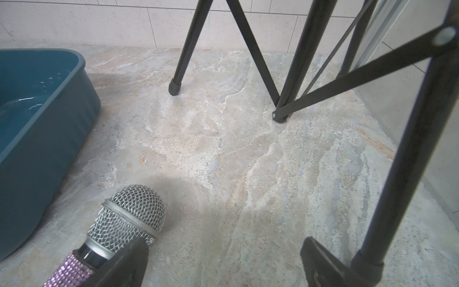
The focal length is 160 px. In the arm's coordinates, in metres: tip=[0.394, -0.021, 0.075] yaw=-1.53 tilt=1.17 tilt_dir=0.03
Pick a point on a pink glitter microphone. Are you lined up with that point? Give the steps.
Pink glitter microphone: pixel (131, 213)
Where the gripper would land if lowered vertically: (222, 260)
Error right in the image ≈ -0.066 m
Error up in the image ≈ 0.019 m
Image right, in the arm's axes = (cos(yaw), sin(yaw)) = (cos(-1.53), sin(-1.53)) = (0.041, -0.999)
Image up, in the arm's axes = (-sin(yaw), cos(yaw)) = (0.999, 0.041)
Move = error right × image right + error up × image up = -0.066 × (0.041, -0.999) + 0.019 × (0.999, 0.041) = (0.016, 0.067) m
New position = tip + move = (0.394, -0.021) + (0.016, 0.067) = (0.410, 0.046) m
Length of the move = √(0.016² + 0.067²) = 0.069 m
Lined up (within 0.02 m)? 0.069 ≥ 0.02, so no
